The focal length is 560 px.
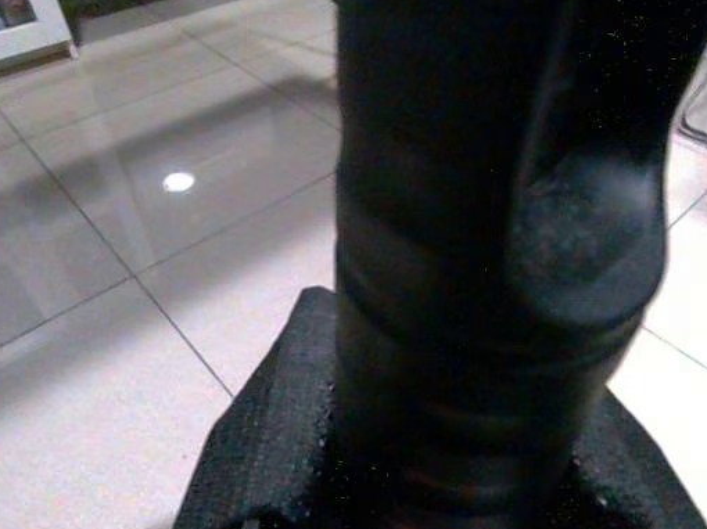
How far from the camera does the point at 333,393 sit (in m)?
0.06

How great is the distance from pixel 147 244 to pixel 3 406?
33.8cm

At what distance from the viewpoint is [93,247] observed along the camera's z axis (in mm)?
1024

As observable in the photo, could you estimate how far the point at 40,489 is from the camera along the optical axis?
29.44 inches

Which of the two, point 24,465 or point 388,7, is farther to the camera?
point 24,465

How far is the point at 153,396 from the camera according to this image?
0.83 metres

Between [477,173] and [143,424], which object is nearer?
[477,173]

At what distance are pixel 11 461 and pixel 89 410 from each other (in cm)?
10.8

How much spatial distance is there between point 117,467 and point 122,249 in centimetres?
40.2

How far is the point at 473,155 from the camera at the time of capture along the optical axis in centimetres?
5.1

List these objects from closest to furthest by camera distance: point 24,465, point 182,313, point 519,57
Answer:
1. point 519,57
2. point 24,465
3. point 182,313

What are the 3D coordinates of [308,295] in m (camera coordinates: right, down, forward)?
(-0.007, 0.005, 0.087)

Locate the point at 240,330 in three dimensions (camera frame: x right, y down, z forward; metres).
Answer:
(-0.178, 0.105, 0.899)

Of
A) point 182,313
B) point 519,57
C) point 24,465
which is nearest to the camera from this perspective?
point 519,57

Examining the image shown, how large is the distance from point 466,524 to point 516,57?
0.05 m

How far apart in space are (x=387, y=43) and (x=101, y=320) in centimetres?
96.4

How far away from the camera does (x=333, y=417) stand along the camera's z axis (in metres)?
0.06

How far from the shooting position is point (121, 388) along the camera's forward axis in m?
0.84

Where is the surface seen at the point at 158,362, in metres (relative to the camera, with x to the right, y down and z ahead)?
(-0.295, 0.149, 0.865)

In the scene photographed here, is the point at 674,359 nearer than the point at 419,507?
No

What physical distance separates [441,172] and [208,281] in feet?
3.11

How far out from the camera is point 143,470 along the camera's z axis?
76.1cm

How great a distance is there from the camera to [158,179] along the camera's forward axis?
114.7 centimetres
